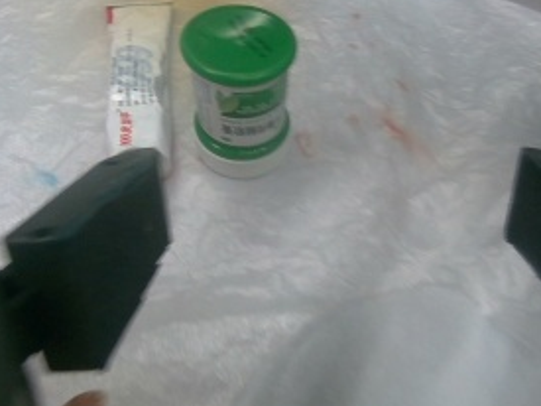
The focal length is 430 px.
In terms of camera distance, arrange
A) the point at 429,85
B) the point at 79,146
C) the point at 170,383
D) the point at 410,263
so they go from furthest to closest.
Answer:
the point at 429,85
the point at 79,146
the point at 410,263
the point at 170,383

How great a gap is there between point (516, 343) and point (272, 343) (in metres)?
0.088

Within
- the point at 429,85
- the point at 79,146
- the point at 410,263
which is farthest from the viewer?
the point at 429,85

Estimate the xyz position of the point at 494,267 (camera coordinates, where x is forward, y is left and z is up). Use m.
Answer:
(0.161, -0.089, -0.026)

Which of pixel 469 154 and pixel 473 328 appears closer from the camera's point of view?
pixel 473 328

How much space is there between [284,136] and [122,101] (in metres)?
0.067

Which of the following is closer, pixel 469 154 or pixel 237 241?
pixel 237 241

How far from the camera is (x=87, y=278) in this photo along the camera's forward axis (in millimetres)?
72

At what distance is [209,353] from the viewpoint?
0.144 m

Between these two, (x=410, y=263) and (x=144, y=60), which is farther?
(x=144, y=60)

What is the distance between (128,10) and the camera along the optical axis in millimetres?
227

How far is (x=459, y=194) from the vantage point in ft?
0.588

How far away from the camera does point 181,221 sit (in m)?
0.169

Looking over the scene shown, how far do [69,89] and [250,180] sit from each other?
9.5 centimetres

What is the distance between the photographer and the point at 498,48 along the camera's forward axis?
0.763ft

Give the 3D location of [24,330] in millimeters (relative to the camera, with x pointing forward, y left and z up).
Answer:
(68, 36, -19)

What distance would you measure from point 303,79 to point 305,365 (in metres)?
0.136

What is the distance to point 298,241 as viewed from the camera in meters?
0.166

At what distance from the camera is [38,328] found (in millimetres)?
71

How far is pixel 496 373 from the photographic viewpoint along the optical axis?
141 mm

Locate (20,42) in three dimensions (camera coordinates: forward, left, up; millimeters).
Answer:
(217, 119, 77)

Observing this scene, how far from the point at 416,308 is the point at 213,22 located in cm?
12.5

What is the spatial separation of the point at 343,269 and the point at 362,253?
1.1 centimetres
